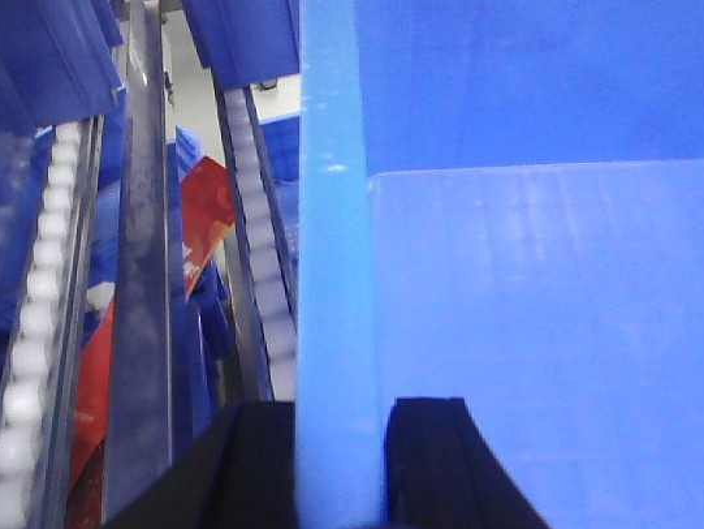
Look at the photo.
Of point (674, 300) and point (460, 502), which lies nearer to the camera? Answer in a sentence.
Point (460, 502) is in front.
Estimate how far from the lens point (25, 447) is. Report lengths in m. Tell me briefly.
About 0.40m from the camera.
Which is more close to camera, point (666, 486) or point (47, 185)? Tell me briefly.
point (666, 486)
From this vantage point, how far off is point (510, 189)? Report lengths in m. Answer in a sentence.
The depth is 0.34m.
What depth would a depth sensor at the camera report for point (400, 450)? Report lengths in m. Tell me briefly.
0.10m.
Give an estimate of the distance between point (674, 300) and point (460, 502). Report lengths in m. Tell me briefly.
Somewhere around 0.26m.
